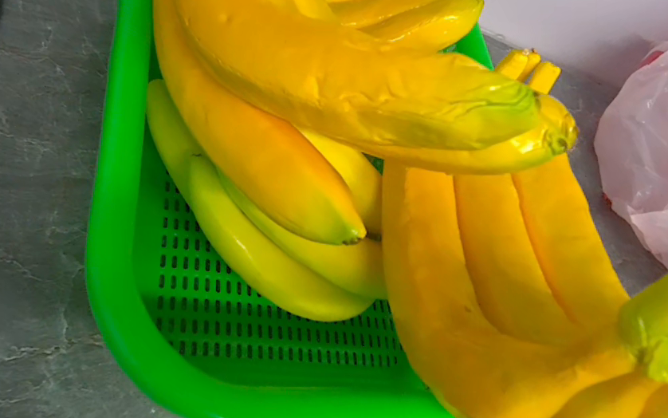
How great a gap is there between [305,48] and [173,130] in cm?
11.8

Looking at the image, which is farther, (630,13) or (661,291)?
(630,13)

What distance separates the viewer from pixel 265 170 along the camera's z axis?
21.0cm

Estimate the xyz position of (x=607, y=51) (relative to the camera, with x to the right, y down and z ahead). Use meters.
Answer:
(0.369, -0.202, 0.754)

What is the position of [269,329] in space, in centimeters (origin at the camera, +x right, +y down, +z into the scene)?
(-4.0, 6.8, 32.6)

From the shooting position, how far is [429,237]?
0.250 m

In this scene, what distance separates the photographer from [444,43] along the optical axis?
1.312ft

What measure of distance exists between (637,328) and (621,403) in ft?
0.138

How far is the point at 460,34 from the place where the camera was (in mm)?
400

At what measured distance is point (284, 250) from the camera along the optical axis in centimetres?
26.9

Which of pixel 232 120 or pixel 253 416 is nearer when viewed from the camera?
pixel 253 416

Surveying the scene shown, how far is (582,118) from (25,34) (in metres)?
0.620

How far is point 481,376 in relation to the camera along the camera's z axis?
0.188m

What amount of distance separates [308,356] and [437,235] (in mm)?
125

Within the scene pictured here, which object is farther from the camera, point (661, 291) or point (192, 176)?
point (192, 176)

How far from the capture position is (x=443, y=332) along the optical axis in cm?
21.3

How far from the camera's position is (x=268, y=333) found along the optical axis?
0.325 m

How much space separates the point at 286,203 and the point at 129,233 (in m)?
0.063

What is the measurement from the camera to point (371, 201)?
286mm

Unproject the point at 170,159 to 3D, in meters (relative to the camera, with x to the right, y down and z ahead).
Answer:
(-0.088, -0.025, 0.281)

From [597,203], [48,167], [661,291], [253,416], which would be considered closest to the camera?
[661,291]

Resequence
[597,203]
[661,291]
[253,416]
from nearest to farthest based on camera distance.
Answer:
1. [661,291]
2. [253,416]
3. [597,203]

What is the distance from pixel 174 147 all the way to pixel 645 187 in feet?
1.605
